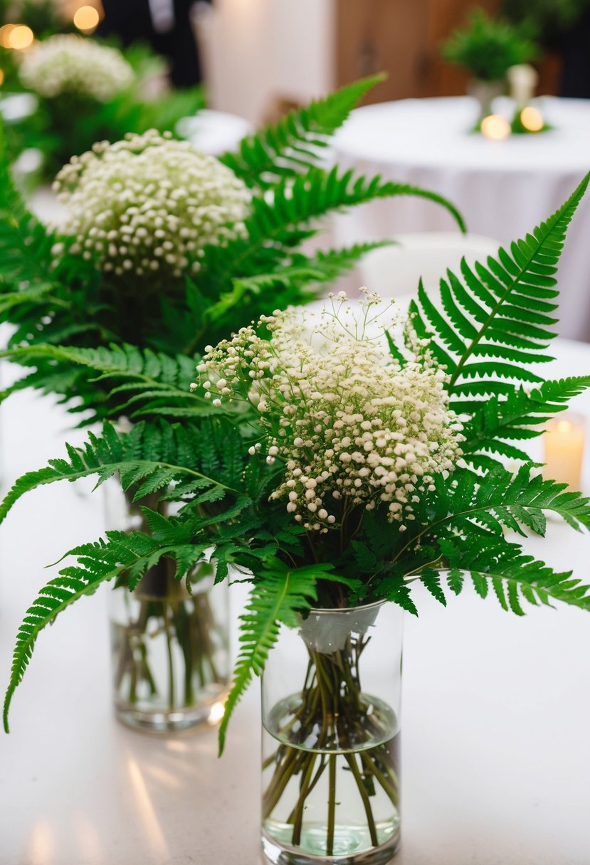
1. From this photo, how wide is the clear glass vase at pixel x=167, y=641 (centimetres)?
10.0 centimetres or so.
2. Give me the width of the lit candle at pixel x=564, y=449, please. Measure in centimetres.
Around 4.1 centimetres, I'd say.
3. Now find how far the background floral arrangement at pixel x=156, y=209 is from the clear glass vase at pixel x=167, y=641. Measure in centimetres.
My estimate is 36.6 centimetres.
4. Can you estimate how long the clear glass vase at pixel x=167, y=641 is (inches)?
8.6 inches end to end.
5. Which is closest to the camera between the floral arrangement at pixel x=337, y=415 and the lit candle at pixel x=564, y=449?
That would be the floral arrangement.
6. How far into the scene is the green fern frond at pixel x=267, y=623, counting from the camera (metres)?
Looks like 0.949 metres.
